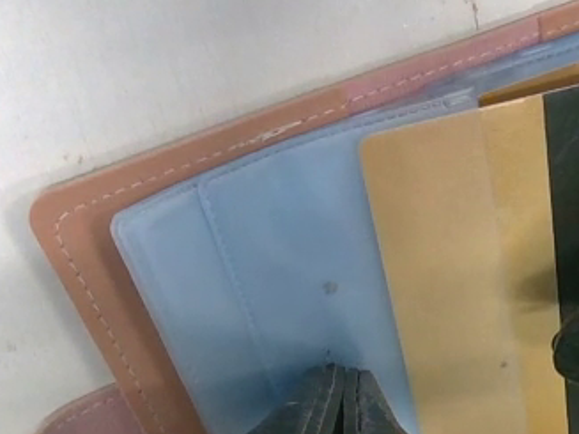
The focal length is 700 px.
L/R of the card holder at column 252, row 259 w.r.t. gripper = Left.
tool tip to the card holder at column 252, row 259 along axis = 0.2 inches.
